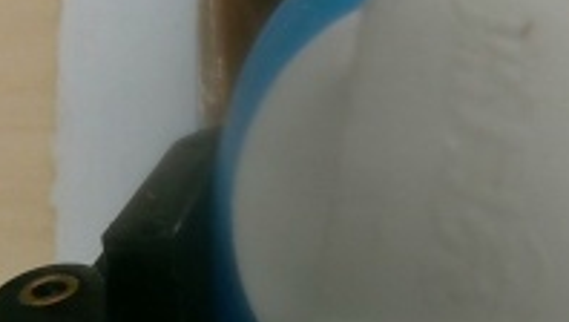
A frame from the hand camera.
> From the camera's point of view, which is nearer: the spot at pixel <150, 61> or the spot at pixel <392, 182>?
spot at pixel <392, 182>
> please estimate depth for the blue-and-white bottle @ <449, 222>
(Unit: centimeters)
6
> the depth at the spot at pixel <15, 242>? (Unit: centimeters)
35
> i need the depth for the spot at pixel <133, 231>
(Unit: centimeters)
8
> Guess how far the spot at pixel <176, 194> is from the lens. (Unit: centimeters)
9
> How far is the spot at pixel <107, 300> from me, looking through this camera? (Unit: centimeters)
8
